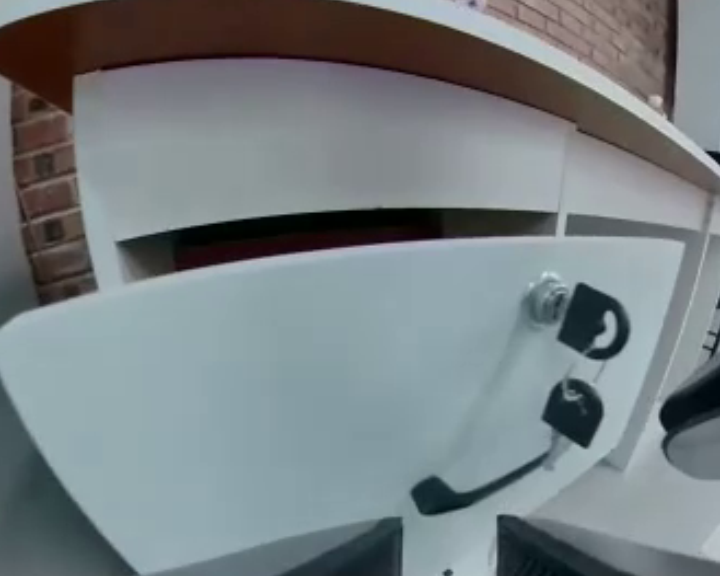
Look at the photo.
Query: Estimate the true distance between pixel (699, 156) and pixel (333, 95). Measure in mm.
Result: 358 mm
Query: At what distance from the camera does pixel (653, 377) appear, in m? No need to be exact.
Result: 0.52 m
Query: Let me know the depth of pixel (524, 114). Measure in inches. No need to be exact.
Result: 8 in
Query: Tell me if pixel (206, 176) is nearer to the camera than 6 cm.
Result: no
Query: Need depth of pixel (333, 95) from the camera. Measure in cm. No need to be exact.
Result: 17 cm
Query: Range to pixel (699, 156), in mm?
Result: 227 mm
